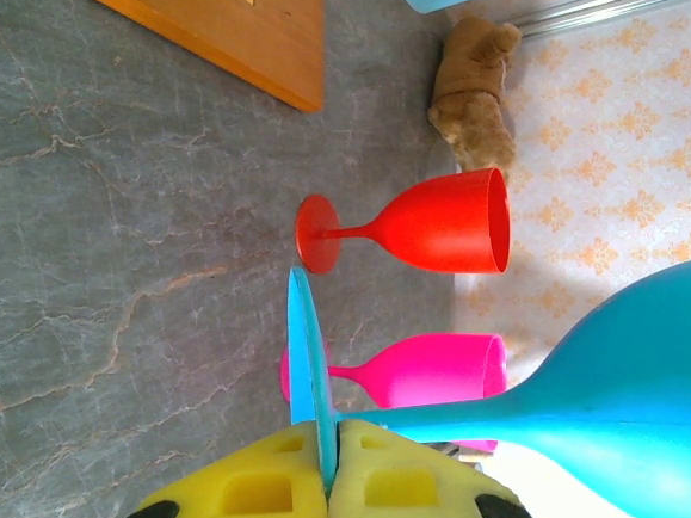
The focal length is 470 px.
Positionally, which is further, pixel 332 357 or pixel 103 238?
pixel 332 357

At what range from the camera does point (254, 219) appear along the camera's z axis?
1.207 feet

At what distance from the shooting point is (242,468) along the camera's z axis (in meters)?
0.071

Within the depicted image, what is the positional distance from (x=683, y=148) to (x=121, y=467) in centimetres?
83.9

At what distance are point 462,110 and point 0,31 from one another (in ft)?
1.913

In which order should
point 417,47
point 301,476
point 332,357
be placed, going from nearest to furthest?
point 301,476, point 332,357, point 417,47

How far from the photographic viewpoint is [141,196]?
27.8 centimetres

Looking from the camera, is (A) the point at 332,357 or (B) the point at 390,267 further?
(B) the point at 390,267

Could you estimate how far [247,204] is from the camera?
360mm

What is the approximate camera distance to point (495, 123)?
659 mm

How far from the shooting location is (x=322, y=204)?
0.450 metres

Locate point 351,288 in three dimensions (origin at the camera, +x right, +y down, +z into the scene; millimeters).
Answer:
(6, 31, 500)

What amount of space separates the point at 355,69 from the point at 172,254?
0.326 metres

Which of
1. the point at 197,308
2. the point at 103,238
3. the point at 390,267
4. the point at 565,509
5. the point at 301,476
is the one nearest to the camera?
the point at 301,476

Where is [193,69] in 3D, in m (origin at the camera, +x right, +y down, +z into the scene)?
(-0.103, -0.128, 0.317)

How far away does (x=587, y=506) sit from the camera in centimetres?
73.1

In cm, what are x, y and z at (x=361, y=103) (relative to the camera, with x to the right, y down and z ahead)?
(1.7, -17.5, 53.1)

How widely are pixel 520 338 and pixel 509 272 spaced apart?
11.4 cm

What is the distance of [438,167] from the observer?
0.758 metres

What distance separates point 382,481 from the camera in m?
0.070

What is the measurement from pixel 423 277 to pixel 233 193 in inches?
15.72

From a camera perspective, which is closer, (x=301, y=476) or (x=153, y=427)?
(x=301, y=476)

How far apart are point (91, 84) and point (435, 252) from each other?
250 mm
